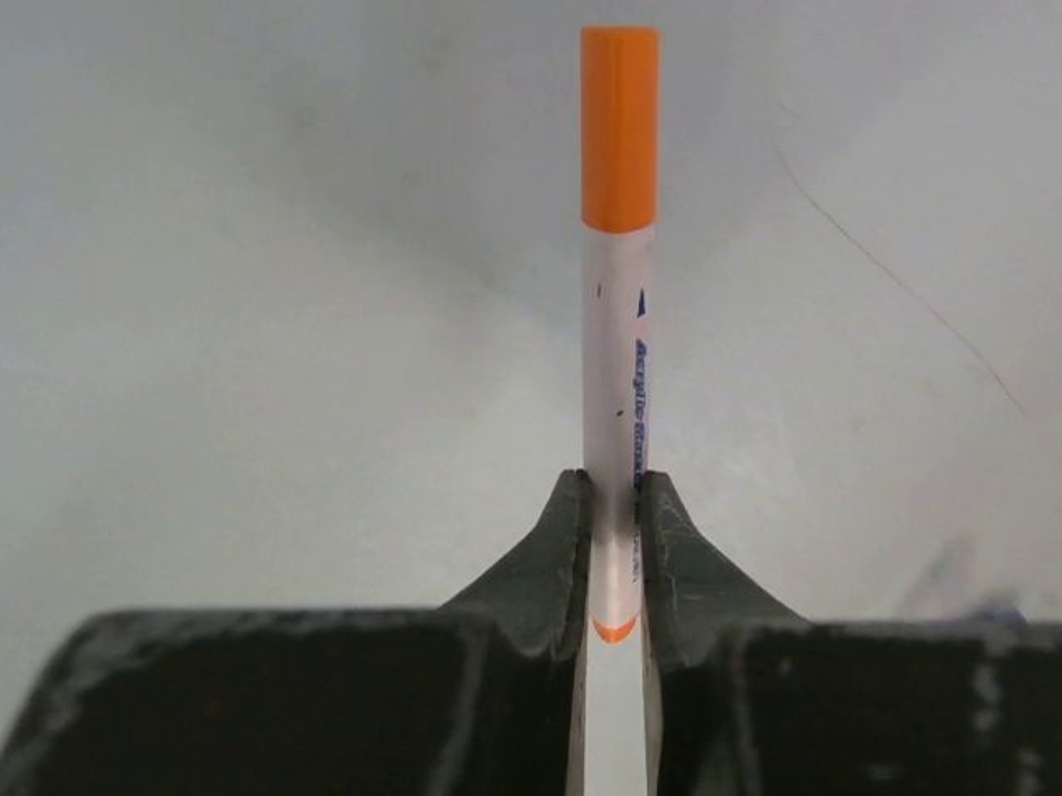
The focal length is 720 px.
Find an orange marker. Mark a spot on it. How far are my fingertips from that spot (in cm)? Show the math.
Where the fingertips would meet: pixel (618, 484), depth ≈ 14.9 cm
Orange marker: pixel (618, 48), depth ≈ 10.4 cm
Forward = object depth - fingertip depth = 10.4 - 14.9 = -4.5 cm
Right of the fingertips ≈ 0.1 cm
Down from the fingertips ≈ -6.9 cm
Total distance = √(forward² + right² + down²) = √((-4.5)² + 0.1² + (-6.9)²) = 8.2 cm
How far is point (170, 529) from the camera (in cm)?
16.8
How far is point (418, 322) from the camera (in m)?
0.17
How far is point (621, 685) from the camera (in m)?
0.24
